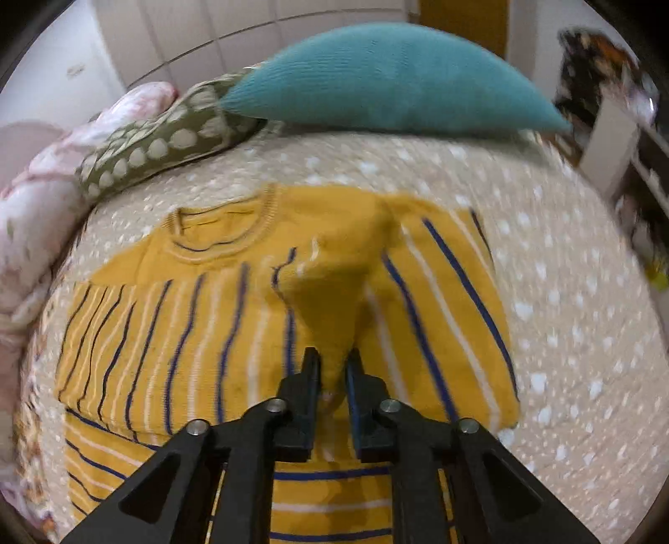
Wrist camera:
Do you see a small mustard-yellow sweater anywhere? (Y/N)
Answer:
Y
Need depth of the teal cushion at (x=389, y=80) from the camera. I need it in m. Answer in a sentence.
Answer:
The scene depth at the teal cushion at (x=389, y=80) is 0.191 m.
